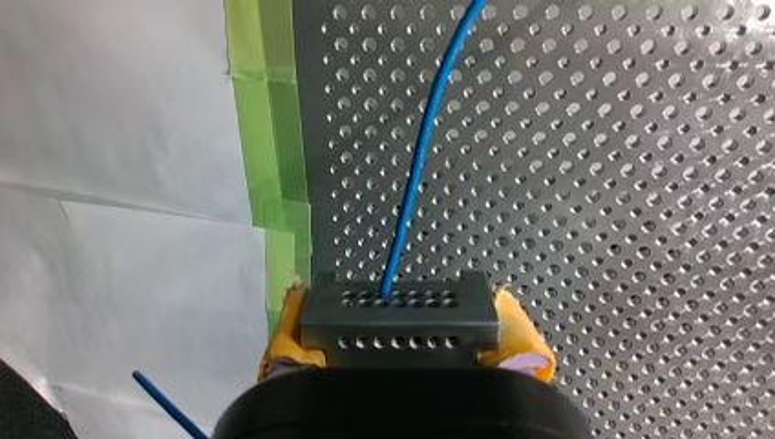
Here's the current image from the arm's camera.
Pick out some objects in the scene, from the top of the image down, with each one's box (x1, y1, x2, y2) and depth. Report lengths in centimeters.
- white paper sheet: [0, 0, 250, 223], 44.1 cm
- green tape: [227, 0, 313, 327], 39.1 cm
- white paper sheet: [0, 188, 267, 439], 53.8 cm

